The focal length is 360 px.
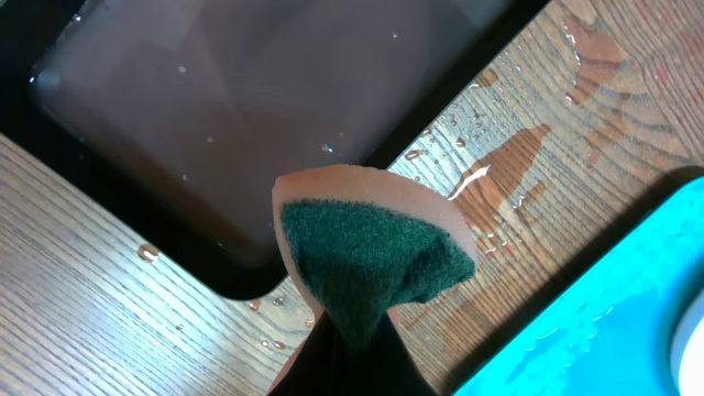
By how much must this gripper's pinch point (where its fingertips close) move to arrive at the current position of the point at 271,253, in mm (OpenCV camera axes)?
(-54, 3, 145)

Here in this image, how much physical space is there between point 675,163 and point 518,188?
4.93 inches

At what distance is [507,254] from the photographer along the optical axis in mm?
265

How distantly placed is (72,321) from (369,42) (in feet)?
0.884

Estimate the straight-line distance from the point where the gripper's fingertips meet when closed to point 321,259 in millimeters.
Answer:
22

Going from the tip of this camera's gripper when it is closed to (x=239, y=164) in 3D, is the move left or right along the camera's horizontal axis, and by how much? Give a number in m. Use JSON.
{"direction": "left", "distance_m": 0.070}

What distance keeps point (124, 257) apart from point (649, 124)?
0.377 meters

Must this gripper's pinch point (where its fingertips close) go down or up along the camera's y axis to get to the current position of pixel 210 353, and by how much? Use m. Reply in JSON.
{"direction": "down", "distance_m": 0.078}

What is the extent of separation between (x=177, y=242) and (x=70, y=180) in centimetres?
6.1

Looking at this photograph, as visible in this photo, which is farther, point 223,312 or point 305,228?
point 223,312

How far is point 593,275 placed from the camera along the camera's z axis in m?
0.272

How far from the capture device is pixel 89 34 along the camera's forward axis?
0.650 feet

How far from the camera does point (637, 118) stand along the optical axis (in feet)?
0.830

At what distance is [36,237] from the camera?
0.740ft

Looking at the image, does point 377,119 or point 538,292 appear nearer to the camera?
point 377,119

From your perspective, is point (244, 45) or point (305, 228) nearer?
point (305, 228)

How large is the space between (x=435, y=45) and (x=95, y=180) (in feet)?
0.699

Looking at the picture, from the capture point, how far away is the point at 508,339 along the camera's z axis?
277 millimetres

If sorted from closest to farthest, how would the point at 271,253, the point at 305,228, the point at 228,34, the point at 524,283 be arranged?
the point at 305,228 < the point at 228,34 < the point at 271,253 < the point at 524,283

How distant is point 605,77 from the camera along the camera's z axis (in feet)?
0.800

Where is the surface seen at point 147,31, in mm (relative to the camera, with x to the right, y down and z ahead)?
(-117, -96, 202)

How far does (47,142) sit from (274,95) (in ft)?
0.407

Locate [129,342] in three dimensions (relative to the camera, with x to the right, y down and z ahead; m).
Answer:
(-0.156, 0.100, 0.248)

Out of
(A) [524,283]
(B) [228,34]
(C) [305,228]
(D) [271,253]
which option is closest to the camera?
(C) [305,228]

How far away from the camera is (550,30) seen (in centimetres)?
23.2

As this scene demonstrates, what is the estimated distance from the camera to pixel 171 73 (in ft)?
0.682

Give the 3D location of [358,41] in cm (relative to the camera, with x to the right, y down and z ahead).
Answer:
(0.3, -9.6, 21.6)
